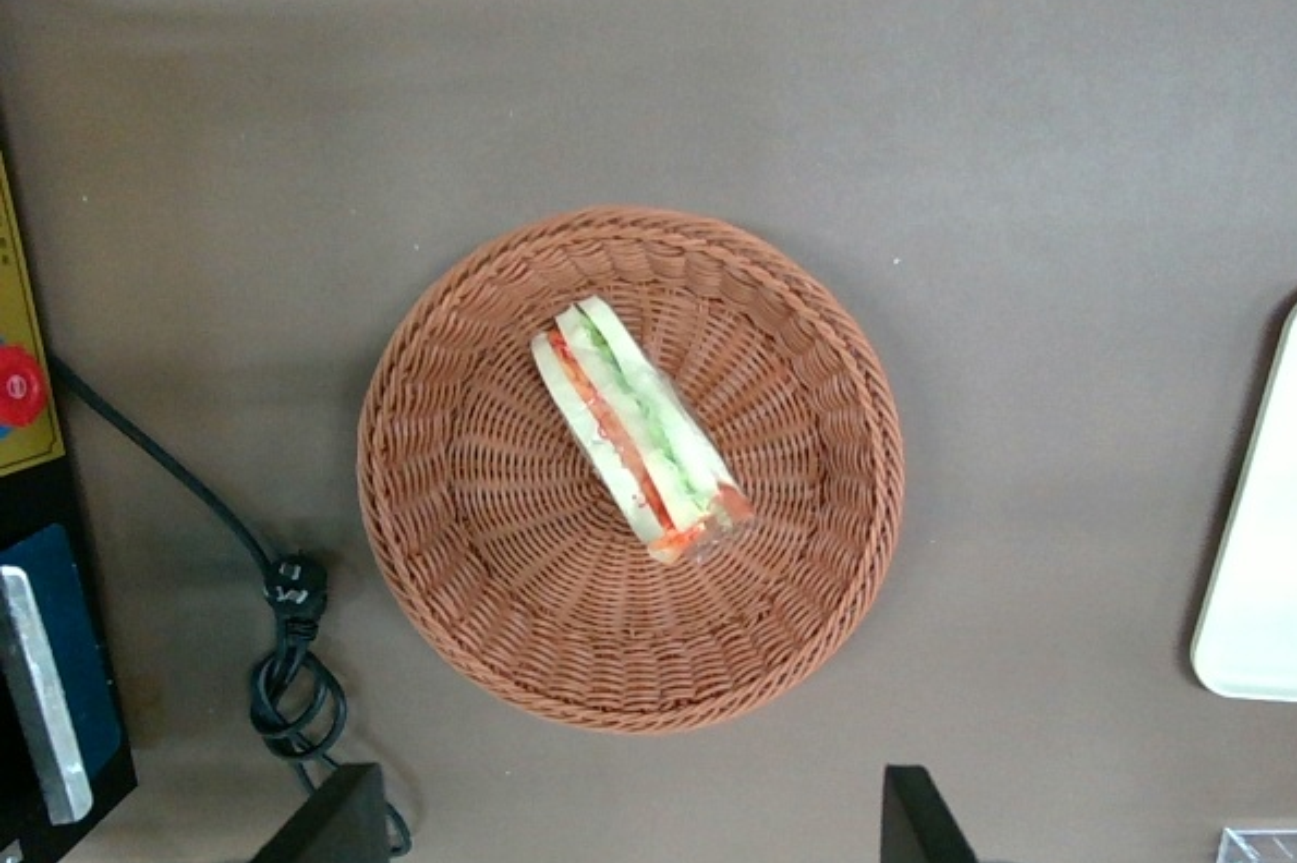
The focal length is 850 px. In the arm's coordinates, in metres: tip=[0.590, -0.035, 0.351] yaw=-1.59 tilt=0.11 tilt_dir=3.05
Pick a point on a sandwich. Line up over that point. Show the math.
Sandwich: pixel (670, 484)
Spot straight below the gripper: (677, 482)
Gap right in the image ≈ -0.003 m
Gap up in the image ≈ -0.002 m
Image right, in the arm's axes = (cos(yaw), sin(yaw)) = (cos(-1.59), sin(-1.59)) = (-0.019, -1.000)
Image up, in the arm's axes = (-sin(yaw), cos(yaw)) = (1.000, -0.019)
Move = gap right · image right + gap up · image up = -0.003 · (-0.019, -1.000) + (-0.002) · (1.000, -0.019) = (-0.002, 0.003) m
Goal = tip + move = (0.590, -0.035) + (-0.002, 0.003) = (0.588, -0.032) m
Distance to move = √((-0.002)² + 0.003²) = 0.004 m
Lined up already (within 0.02 m)? 0.004 < 0.02, so yes
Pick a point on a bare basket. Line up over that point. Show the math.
Bare basket: pixel (511, 561)
Spot straight below the gripper: (677, 482)
Gap right in the image ≈ -0.106 m
Gap up in the image ≈ -0.077 m
Image right, in the arm's axes = (cos(yaw), sin(yaw)) = (cos(-1.59), sin(-1.59)) = (-0.019, -1.000)
Image up, in the arm's axes = (-sin(yaw), cos(yaw)) = (1.000, -0.019)
Move = gap right · image right + gap up · image up = -0.106 · (-0.019, -1.000) + (-0.077) · (1.000, -0.019) = (-0.075, 0.107) m
Goal = tip + move = (0.590, -0.035) + (-0.075, 0.107) = (0.515, 0.072) m
Distance to move = √((-0.075)² + 0.107²) = 0.131 m
Lined up already (within 0.02 m)? 0.131 ≥ 0.02, so no
